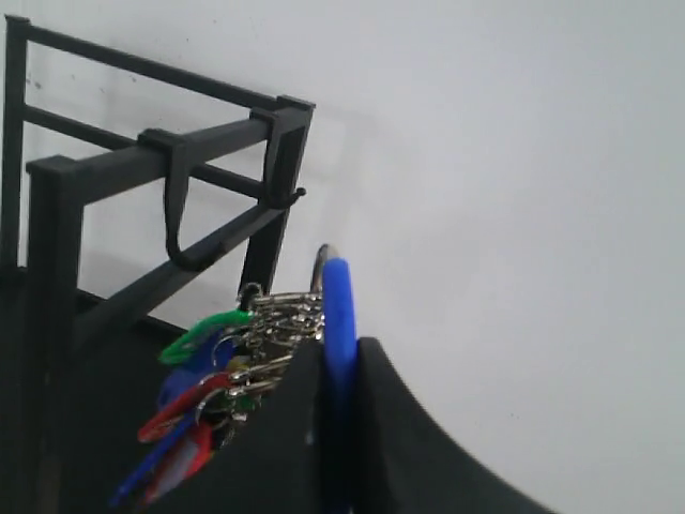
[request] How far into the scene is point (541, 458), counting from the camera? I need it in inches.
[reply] 21.6in.
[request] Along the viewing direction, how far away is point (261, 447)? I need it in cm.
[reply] 7.4cm.
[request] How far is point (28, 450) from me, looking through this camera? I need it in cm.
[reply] 17.7cm.
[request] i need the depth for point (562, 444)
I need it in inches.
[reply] 21.2in.
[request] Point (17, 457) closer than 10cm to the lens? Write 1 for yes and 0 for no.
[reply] 0
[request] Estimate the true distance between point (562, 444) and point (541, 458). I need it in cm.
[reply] 2.8cm.
